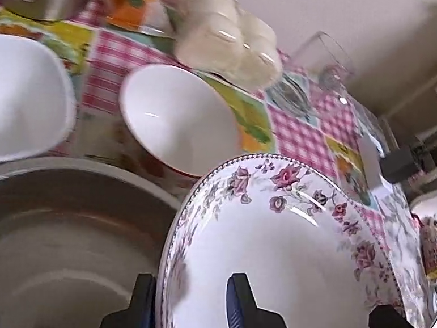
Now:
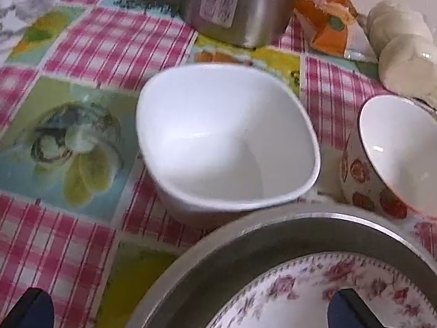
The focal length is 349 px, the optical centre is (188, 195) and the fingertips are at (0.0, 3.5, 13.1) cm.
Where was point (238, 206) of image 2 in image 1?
out of view
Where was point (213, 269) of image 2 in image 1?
out of view
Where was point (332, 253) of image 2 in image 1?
[77, 203]
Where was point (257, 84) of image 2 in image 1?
[28, 53]
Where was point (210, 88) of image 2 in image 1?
out of view
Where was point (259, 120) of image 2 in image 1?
[29, 86]
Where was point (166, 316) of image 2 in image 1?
out of view
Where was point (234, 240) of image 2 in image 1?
out of view
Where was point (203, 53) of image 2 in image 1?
[0, 26]
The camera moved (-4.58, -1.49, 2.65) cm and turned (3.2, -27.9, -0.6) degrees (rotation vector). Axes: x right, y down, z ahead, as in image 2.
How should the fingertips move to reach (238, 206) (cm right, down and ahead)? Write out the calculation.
Same point in image 1: out of view, so can't triangulate
Depth ~ 17.7 cm
Right of the camera = (x - centre x) * depth / focal length = (238 - 188) * 17.7 / 349 = 2.5 cm
Down from the camera = (y - centre y) * depth / focal length = (206 - 195) * 17.7 / 349 = 0.6 cm
Offset = (right, down, depth) - fingertips = (2.5, 0.6, 17.7) - (0.0, 3.5, 13.1) = (2.5, -2.9, 4.6) cm
Between the fingers? no
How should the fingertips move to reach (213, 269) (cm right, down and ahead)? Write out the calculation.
Same point in image 1: out of view, so can't triangulate
Depth ~ 15.8 cm
Right of the camera = (x - centre x) * depth / focal length = (213 - 188) * 15.8 / 349 = 1.1 cm
Down from the camera = (y - centre y) * depth / focal length = (269 - 195) * 15.8 / 349 = 3.4 cm
Offset = (right, down, depth) - fingertips = (1.1, 3.4, 15.8) - (0.0, 3.5, 13.1) = (1.1, -0.1, 2.7) cm
Between the fingers? no
